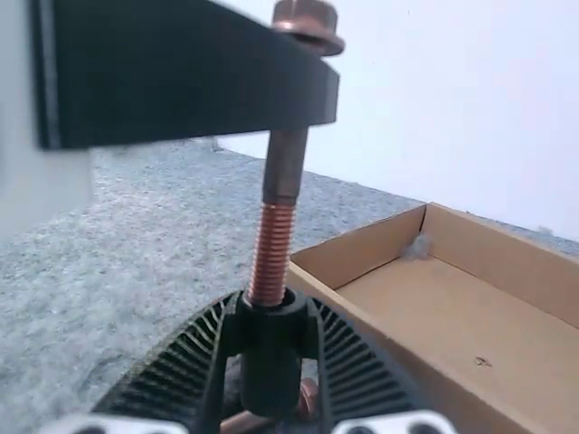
1. Is the black sleeve seen at (270, 348) or is the open box seen at (451, 325) the farther one from the camera?
The open box
2. Give an estimate of the distance between the black sleeve seen at (270, 348) and the open box seen at (451, 325). Report lengths in centimeters.
16.2cm
3. How far does the camera sit from the point at (215, 352)? Report lengths in centimeters.
10.1cm
4. Distance of the point at (469, 89) from the lens? Report lengths in centimeters.
38.0cm
5. does the point at (286, 372) exceed 20cm in distance from the camera
Answer yes or no.
No
